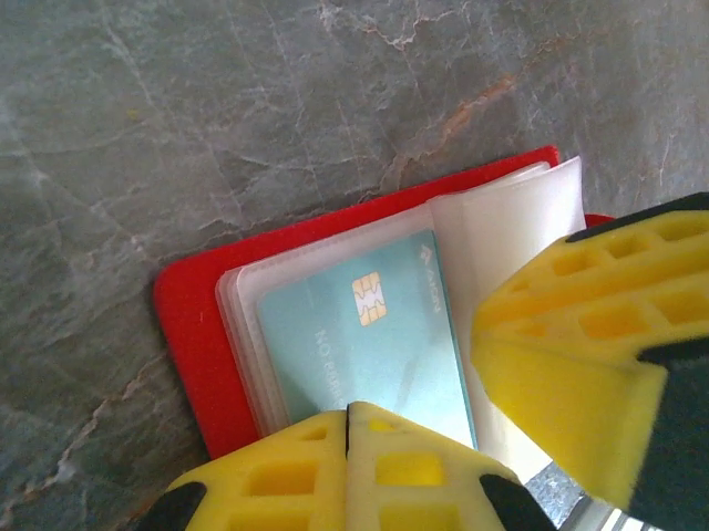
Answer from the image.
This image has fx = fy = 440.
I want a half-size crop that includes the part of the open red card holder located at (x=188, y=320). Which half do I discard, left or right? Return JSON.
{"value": "right"}
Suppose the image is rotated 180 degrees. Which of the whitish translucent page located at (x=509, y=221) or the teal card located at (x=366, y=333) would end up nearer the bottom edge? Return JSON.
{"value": "the whitish translucent page"}
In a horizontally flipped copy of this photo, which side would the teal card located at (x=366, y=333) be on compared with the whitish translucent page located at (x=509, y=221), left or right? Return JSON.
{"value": "right"}
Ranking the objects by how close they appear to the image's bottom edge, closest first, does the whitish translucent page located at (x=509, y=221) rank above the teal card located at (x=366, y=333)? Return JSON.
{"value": "no"}
